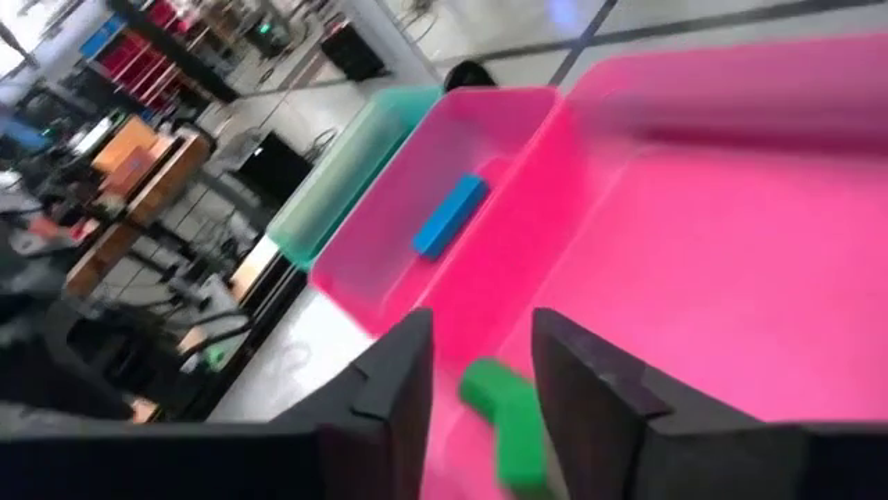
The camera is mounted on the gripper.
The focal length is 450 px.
Q1. So is the green block at column 502, row 415 left of the fingers, or right of them?
A. right
B. left
A1. A

Q2. Along the hand's up/down axis, how far is the green block at column 502, row 415 from the gripper's pointing line?
A. down by 9.4 cm
B. up by 9.4 cm
A2. A

Q3. The blue block at column 450, row 215 — how far ahead of the fingertips along the approach axis?
A. 14.5 cm
B. 24.9 cm
A3. B

Q4. How much more must the gripper move forward for its fingers to be level with the green block at column 502, row 415?
A. 7.9 cm
B. 13.5 cm
A4. A

Q5. Please report the left/right offset of the blue block at column 450, row 215 from the gripper. Use centimeters.
A5. left by 0.5 cm

